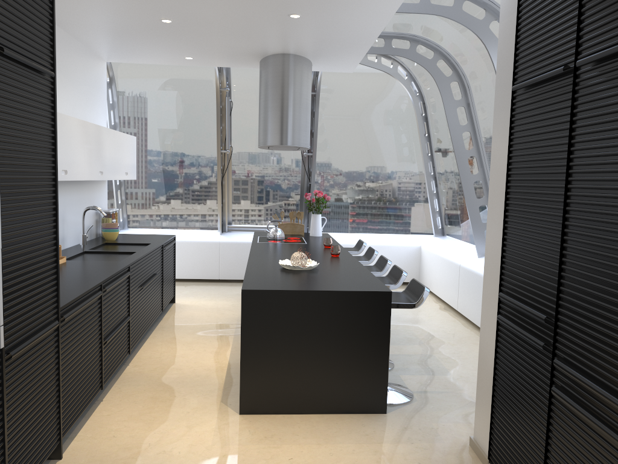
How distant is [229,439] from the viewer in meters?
3.26

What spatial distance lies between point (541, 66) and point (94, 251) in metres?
4.12

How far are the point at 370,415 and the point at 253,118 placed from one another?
5.26m

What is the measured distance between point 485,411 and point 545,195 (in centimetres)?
136

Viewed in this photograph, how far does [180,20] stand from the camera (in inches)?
179

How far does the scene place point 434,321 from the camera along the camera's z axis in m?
6.19

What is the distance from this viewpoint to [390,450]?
3.18m

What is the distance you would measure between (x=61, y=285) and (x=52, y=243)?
0.78 meters

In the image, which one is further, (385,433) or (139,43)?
(139,43)

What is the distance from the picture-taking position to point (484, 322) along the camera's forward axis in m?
3.12

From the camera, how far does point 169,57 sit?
236 inches

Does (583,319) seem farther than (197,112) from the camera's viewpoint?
No

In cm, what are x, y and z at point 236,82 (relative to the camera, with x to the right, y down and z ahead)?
(-102, -212, 758)

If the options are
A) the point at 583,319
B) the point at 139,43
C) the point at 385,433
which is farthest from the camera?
the point at 139,43

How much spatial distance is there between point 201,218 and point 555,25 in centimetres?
665

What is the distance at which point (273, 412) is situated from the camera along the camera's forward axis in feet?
11.9

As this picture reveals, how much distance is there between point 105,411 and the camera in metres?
3.60

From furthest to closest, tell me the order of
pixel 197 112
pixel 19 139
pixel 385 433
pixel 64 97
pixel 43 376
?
1. pixel 197 112
2. pixel 64 97
3. pixel 385 433
4. pixel 43 376
5. pixel 19 139

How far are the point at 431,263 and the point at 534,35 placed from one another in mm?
5280

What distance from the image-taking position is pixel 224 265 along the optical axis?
8011 millimetres

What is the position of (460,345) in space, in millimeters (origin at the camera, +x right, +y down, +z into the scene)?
(1501, 1119, 5292)

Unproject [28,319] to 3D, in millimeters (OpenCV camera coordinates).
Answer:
(-1330, 416, 2533)

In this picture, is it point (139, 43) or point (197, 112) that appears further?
point (197, 112)
